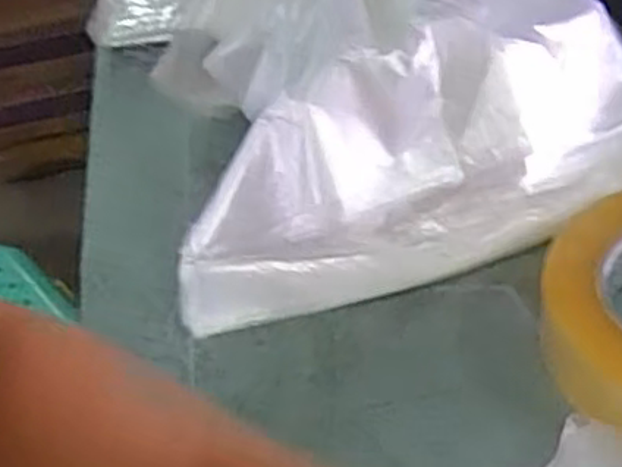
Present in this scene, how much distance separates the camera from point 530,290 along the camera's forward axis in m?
0.515

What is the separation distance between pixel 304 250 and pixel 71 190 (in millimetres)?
1610

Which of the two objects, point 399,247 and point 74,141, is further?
point 74,141

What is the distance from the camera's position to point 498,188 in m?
0.508

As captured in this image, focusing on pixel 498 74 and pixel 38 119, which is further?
pixel 38 119

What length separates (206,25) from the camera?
60.9 centimetres

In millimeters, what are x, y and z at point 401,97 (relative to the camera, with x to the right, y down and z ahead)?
(48, -71, 480)

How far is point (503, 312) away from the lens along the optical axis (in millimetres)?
505

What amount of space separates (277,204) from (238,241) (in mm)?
35

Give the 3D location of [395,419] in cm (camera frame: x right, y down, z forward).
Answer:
(4.5, 9.7, 48.3)

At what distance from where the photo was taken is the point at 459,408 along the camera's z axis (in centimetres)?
48.0

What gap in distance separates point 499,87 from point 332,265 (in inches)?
5.51

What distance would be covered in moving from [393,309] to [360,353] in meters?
0.032

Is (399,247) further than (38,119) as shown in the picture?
No

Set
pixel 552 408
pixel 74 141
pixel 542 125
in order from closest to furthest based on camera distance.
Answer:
pixel 552 408, pixel 542 125, pixel 74 141

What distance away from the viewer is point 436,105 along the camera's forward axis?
1.626ft

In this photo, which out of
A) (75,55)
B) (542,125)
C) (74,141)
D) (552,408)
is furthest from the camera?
(74,141)

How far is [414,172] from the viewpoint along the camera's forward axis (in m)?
0.501

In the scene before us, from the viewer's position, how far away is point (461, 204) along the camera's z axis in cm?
51.5

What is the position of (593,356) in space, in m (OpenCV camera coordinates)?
(0.139, 0.061, 0.444)

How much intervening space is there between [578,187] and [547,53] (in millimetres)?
80

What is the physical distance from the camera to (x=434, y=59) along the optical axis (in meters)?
0.491

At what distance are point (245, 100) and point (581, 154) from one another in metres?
0.204
